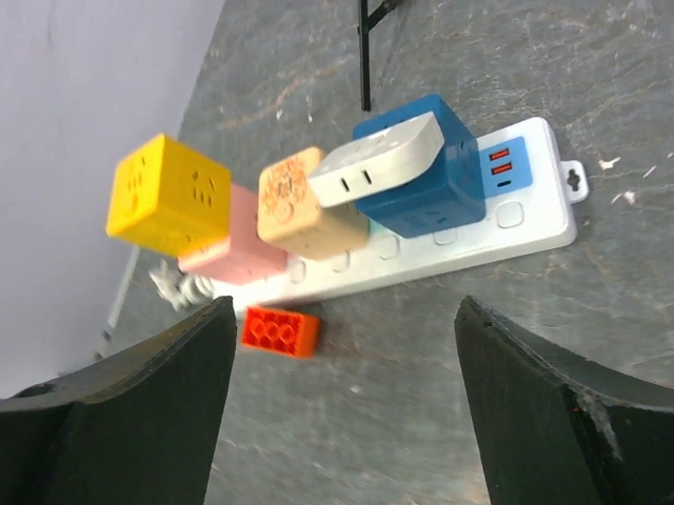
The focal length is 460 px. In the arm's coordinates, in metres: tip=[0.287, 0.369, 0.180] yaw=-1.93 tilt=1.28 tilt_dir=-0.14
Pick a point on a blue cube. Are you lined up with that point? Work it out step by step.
Blue cube: pixel (435, 204)
Going straight down, the gripper lands at: (511, 352)
Offset right in the image ≈ -0.010 m
Offset up in the image ≈ 0.075 m
Image right, in the arm's axes = (cos(yaw), sin(yaw)) = (cos(-1.93), sin(-1.93)) = (-0.352, -0.936)
Image up, in the arm's axes = (-sin(yaw), cos(yaw)) = (0.936, -0.352)
Move = offset right · image right + offset up · image up = -0.010 · (-0.352, -0.936) + 0.075 · (0.936, -0.352) = (0.074, -0.017) m
Target = tip + move = (0.287, 0.369) + (0.074, -0.017) = (0.361, 0.352) m
Length of the move = √(0.074² + (-0.017)²) = 0.076 m
Lined up (within 0.02 m)? 0.076 ≥ 0.02, so no
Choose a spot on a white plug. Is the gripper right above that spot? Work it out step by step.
White plug: pixel (381, 160)
Going straight down, the gripper lands at: (511, 352)
Offset right in the image ≈ -0.007 m
Offset up in the image ≈ 0.073 m
Image right, in the arm's axes = (cos(yaw), sin(yaw)) = (cos(-1.93), sin(-1.93)) = (-0.352, -0.936)
Image up, in the arm's axes = (-sin(yaw), cos(yaw)) = (0.936, -0.352)
Move = offset right · image right + offset up · image up = -0.007 · (-0.352, -0.936) + 0.073 · (0.936, -0.352) = (0.071, -0.019) m
Target = tip + move = (0.287, 0.369) + (0.071, -0.019) = (0.358, 0.350) m
Length of the move = √(0.071² + (-0.019)²) = 0.073 m
Lined up (within 0.02 m)? 0.073 ≥ 0.02, so no
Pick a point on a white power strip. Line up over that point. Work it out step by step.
White power strip: pixel (528, 225)
Going straight down, the gripper lands at: (511, 352)
Offset right in the image ≈ 0.027 m
Offset up in the image ≈ 0.068 m
Image right, in the arm's axes = (cos(yaw), sin(yaw)) = (cos(-1.93), sin(-1.93)) = (-0.352, -0.936)
Image up, in the arm's axes = (-sin(yaw), cos(yaw)) = (0.936, -0.352)
Move = offset right · image right + offset up · image up = 0.027 · (-0.352, -0.936) + 0.068 · (0.936, -0.352) = (0.054, -0.049) m
Target = tip + move = (0.287, 0.369) + (0.054, -0.049) = (0.341, 0.320) m
Length of the move = √(0.054² + (-0.049)²) = 0.073 m
Lined up before moving (within 0.02 m)? 0.073 ≥ 0.02, so no
